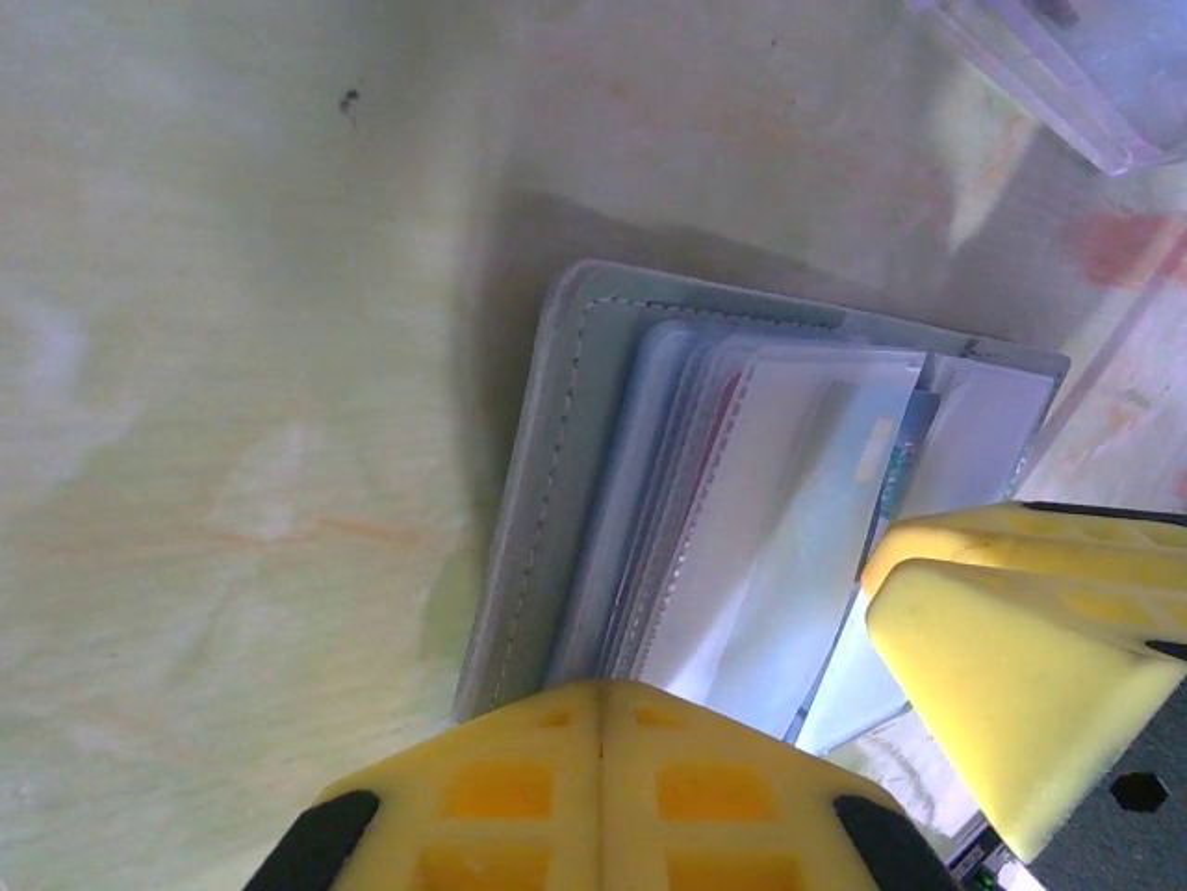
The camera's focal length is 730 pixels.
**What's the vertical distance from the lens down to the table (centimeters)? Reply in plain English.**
It's 6.2 centimeters up.

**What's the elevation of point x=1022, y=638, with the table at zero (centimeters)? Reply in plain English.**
It's 4.1 centimeters up.

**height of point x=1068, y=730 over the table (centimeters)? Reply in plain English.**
It's 5.1 centimeters up.

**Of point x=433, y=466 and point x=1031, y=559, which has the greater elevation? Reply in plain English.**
It's point x=1031, y=559.

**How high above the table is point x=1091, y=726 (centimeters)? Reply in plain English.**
Its height is 5.3 centimeters.

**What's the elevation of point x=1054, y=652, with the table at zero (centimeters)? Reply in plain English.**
Its height is 4.5 centimeters.

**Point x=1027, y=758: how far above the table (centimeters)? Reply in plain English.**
It's 4.8 centimeters up.

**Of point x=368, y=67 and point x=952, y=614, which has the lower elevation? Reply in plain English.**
It's point x=368, y=67.

